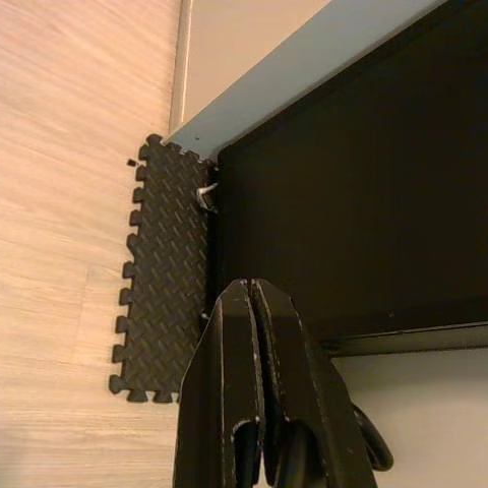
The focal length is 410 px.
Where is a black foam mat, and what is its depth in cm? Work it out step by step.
Position in the image: (164, 284)
Opposite edges: (152, 399), (174, 144)
Apparent span = sqrt((174 - 152)^2 + (399 - 144)^2) = 256 px
Real span: about 56.5 cm
Depth = focal length * real span / apparent span = 410 * 56.5 / 256 = 90.5 cm
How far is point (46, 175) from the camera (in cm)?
78.5
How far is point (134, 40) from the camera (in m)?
1.017
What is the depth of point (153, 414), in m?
0.782
